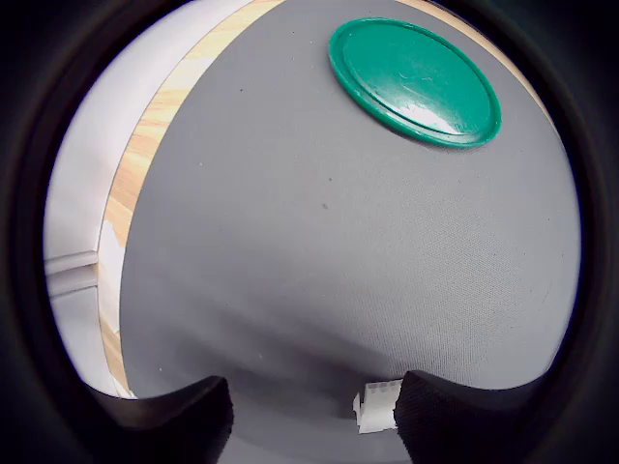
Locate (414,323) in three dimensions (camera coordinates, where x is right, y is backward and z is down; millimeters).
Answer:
(36, -88, 30)

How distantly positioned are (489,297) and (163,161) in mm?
150

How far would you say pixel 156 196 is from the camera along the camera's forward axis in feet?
0.32

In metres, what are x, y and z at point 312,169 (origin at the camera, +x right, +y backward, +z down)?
(0.000, -0.090, -0.023)

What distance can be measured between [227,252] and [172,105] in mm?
80

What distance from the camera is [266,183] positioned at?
9.2cm

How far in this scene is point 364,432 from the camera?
7.8cm

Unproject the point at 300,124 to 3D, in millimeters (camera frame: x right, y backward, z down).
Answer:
(-4, -90, -41)

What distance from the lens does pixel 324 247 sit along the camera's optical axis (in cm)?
9.0

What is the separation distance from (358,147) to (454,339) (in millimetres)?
82

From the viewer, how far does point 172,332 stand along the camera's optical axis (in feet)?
0.32

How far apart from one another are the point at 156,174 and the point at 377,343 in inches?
4.46

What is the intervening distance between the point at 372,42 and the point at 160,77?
0.12 meters

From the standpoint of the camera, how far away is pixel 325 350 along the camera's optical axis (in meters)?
0.09

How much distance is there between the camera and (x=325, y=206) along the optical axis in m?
0.09

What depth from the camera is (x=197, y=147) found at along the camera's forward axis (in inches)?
3.71

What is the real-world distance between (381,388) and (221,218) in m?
0.09

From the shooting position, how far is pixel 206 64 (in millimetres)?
94
